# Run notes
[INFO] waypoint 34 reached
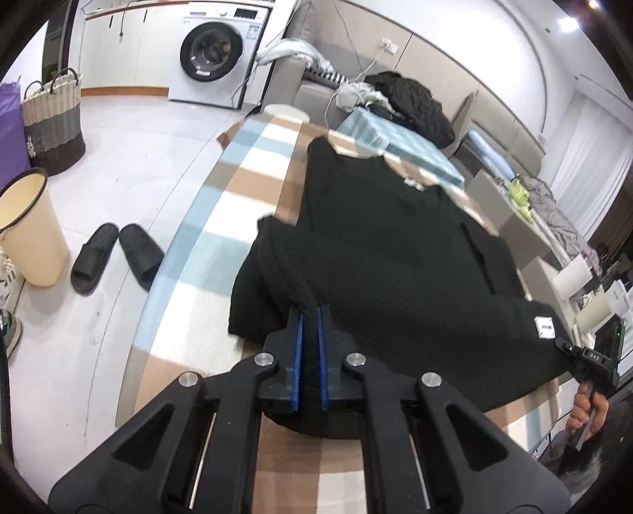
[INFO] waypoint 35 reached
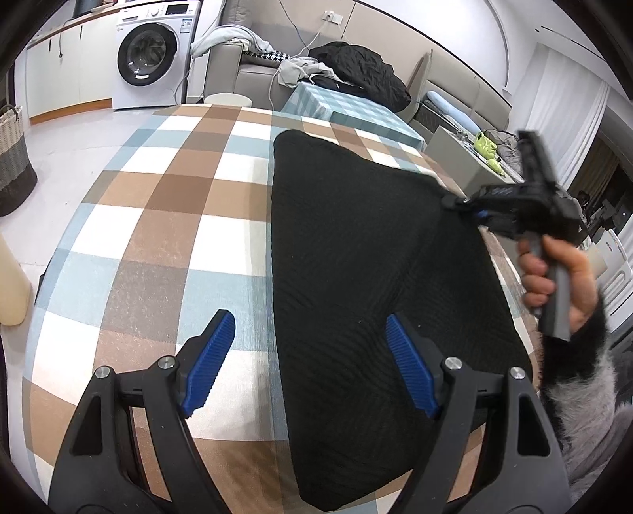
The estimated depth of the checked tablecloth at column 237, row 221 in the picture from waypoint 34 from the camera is 281 mm.
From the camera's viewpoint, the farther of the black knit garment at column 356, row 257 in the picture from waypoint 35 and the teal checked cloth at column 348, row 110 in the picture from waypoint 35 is the teal checked cloth.
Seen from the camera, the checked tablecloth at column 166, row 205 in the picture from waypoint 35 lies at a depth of 237 mm.
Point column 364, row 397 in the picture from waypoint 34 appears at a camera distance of 61 mm.
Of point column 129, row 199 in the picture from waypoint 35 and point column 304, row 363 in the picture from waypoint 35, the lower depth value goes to point column 304, row 363 in the picture from waypoint 35.
